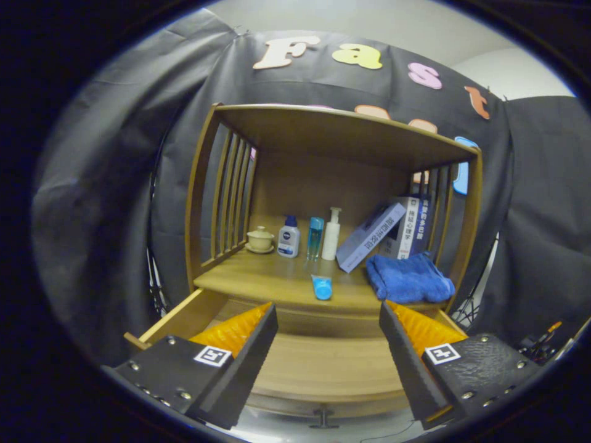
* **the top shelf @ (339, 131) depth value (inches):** 14.5
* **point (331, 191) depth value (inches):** 26.4
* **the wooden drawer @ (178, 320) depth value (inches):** 11.0
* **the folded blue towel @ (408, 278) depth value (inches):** 13.8
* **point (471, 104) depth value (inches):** 23.3
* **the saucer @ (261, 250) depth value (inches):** 24.3
